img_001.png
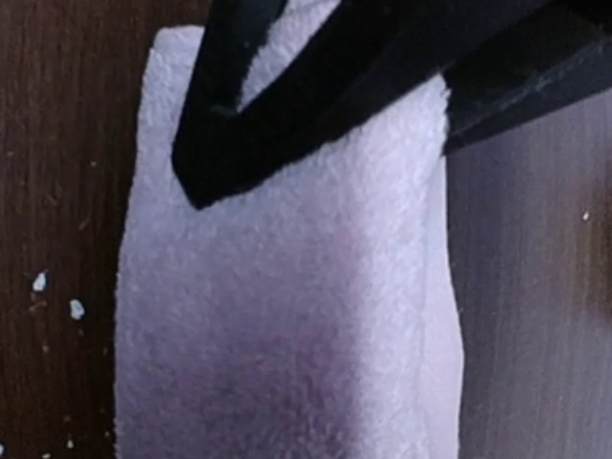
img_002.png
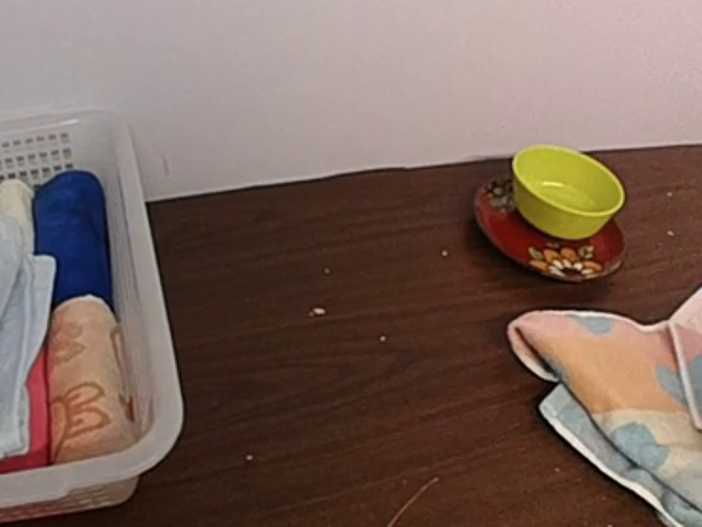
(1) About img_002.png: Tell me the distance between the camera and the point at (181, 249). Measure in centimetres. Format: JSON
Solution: {"value_cm": 53.4}
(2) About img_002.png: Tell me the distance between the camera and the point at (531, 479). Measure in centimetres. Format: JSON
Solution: {"value_cm": 40.3}
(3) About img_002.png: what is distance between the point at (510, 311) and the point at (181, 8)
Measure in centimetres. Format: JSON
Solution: {"value_cm": 37.0}
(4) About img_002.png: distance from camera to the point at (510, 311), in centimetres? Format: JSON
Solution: {"value_cm": 52.4}
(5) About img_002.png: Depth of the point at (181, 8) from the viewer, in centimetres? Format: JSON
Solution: {"value_cm": 47.7}
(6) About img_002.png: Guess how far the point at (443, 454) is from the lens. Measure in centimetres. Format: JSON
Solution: {"value_cm": 41.2}
